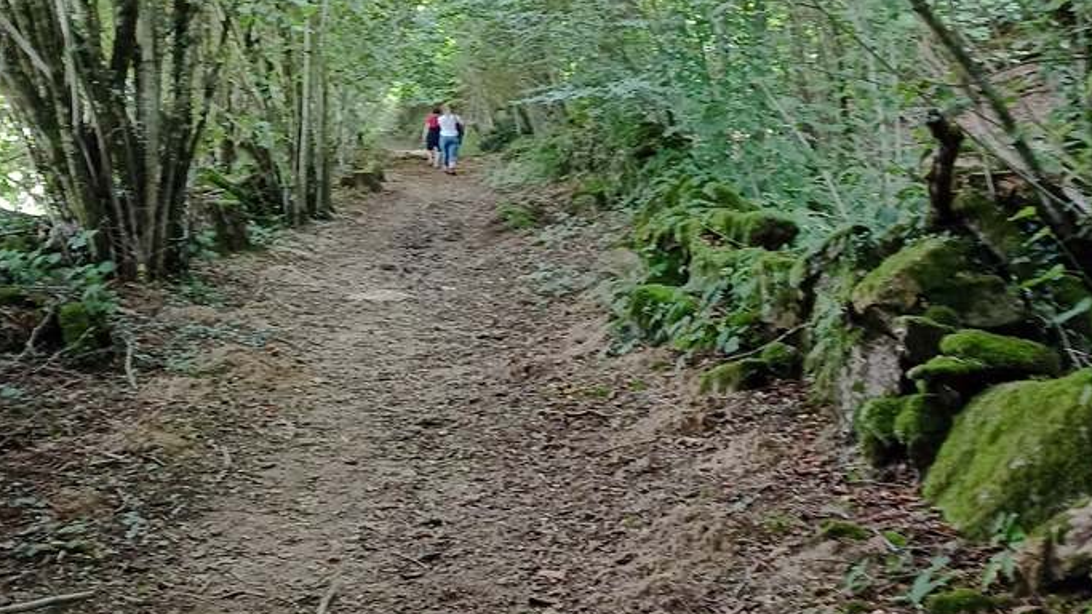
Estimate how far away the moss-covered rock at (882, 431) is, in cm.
528.1
